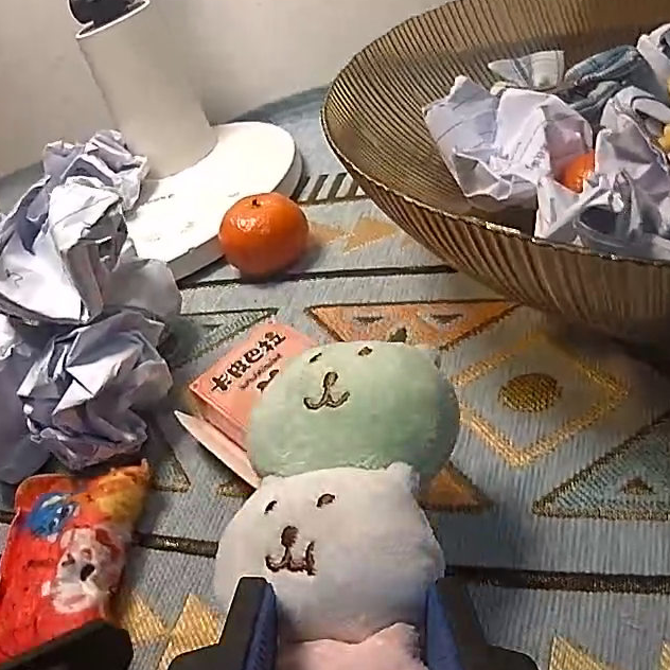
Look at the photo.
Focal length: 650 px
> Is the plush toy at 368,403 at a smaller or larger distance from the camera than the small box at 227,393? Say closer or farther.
Closer
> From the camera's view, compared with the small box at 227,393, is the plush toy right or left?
Right
